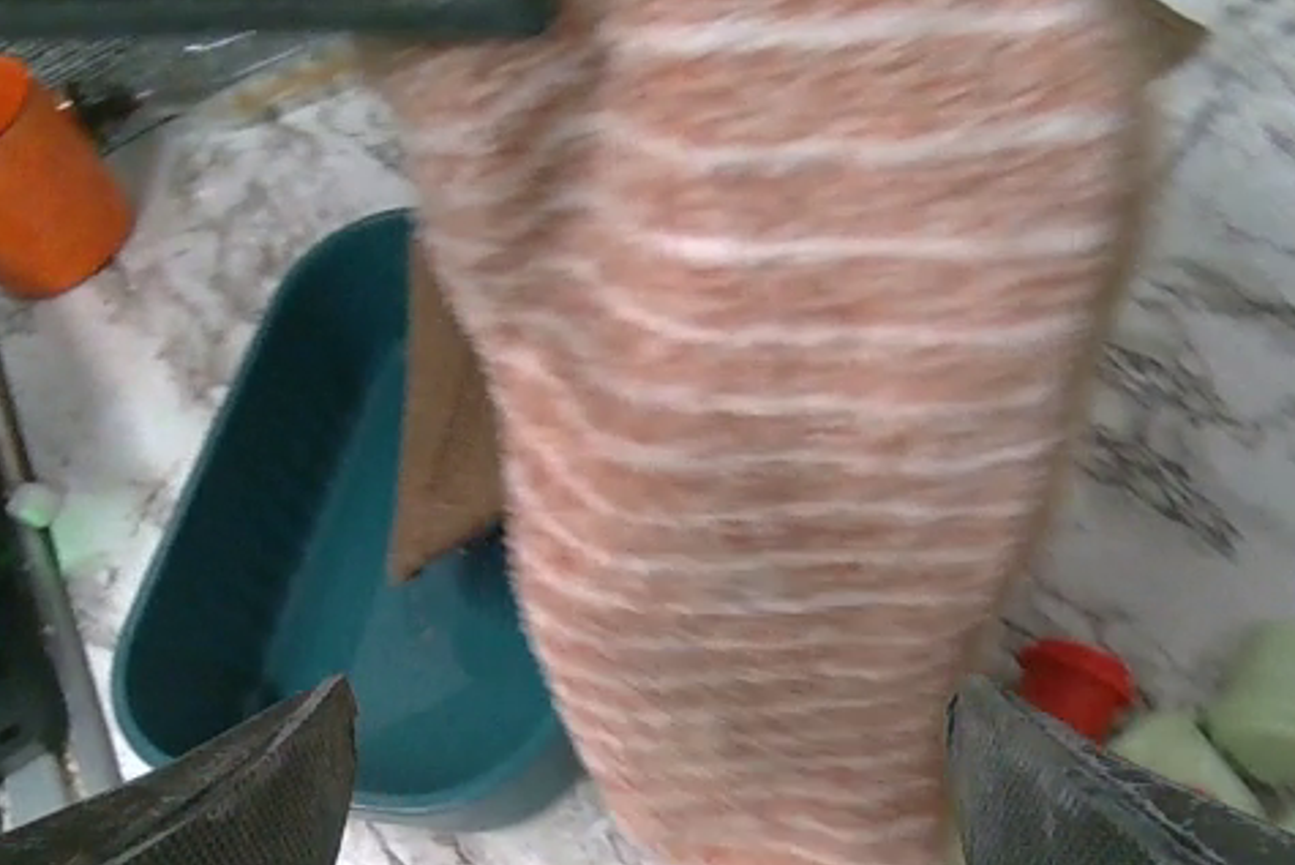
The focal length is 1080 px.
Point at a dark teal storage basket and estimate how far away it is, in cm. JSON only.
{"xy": [268, 596], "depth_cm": 42.0}
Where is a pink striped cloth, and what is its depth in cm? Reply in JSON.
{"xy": [778, 233], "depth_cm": 13.9}
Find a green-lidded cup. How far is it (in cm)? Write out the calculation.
Location: (1269, 719)
Opposite edges: (1273, 623), (1273, 784)
Apparent span = 784 - 623 = 161 px
True span ≈ 4.8 cm
Depth = focal length * true span / apparent span = 1080 * 4.8 / 161 = 32.2 cm
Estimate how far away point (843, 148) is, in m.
0.133
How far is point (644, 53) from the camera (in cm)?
12.9
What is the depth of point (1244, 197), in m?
0.434
